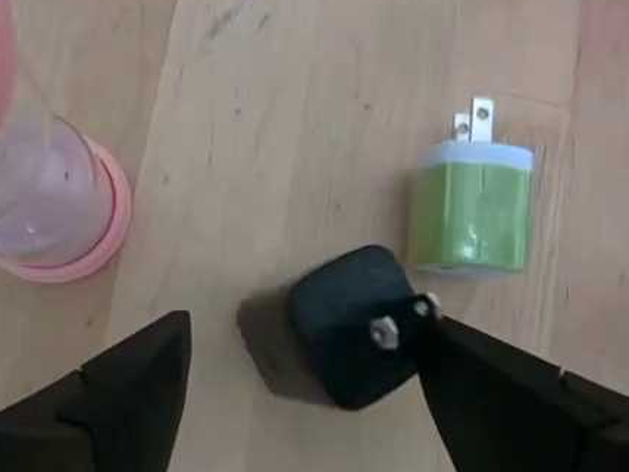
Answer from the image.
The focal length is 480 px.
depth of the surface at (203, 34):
15cm.
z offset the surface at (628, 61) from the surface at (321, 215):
4cm.
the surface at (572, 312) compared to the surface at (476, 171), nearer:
The surface at (476, 171).
